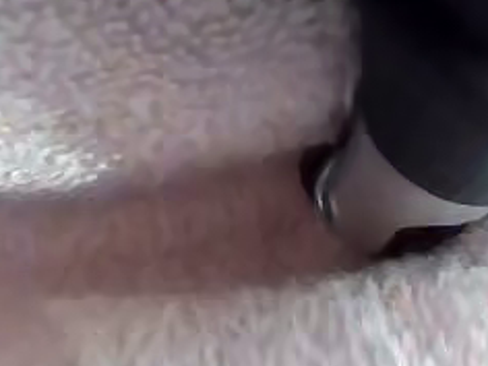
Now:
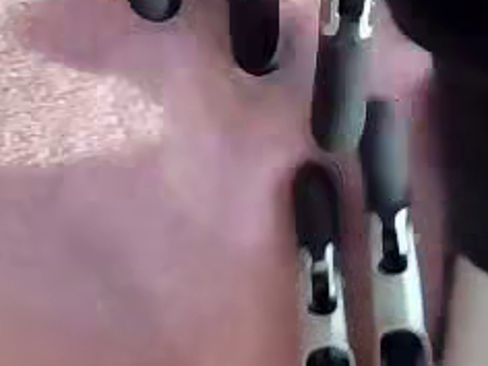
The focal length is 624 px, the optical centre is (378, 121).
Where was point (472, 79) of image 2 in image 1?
on the gripper
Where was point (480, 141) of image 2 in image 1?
on the gripper
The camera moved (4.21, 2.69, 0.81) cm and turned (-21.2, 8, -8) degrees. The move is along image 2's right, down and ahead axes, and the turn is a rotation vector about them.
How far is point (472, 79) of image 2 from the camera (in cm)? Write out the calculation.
In image 1: it moves with the camera, so can't triangulate
Depth by eye ~ 6.1 cm
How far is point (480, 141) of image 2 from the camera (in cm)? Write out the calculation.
In image 1: it moves with the camera, so can't triangulate
Depth by eye ~ 6.2 cm
